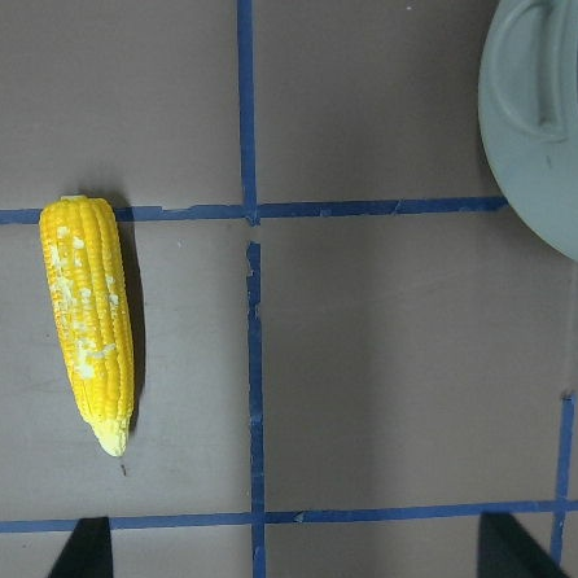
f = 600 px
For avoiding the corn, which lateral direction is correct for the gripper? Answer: right
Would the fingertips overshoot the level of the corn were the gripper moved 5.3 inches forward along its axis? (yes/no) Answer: no
